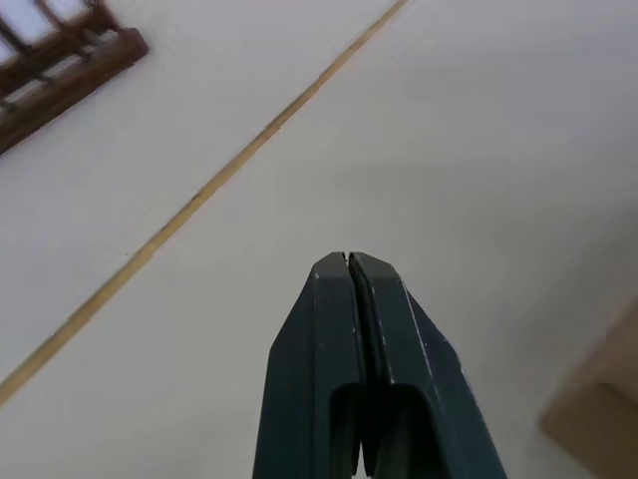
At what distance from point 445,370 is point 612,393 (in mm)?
103

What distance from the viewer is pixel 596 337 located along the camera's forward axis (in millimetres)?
134

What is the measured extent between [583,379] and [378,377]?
0.108 m

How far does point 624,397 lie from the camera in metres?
0.123

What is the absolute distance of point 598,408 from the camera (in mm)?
124

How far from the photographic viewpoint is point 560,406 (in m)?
0.127

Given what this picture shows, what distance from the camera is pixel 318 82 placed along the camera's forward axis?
0.822 ft

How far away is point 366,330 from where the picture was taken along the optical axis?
2.62 inches

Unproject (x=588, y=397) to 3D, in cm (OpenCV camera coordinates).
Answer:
(8.8, 5.1, 12.6)

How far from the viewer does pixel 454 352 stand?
63 mm

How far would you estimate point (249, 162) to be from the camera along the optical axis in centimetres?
22.3

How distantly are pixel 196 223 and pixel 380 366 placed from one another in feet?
0.543

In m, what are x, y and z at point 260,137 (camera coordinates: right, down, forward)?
(-0.034, -0.061, 0.232)

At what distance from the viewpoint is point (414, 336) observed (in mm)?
64

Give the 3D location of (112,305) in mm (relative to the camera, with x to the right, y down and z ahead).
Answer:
(-101, 32, 192)
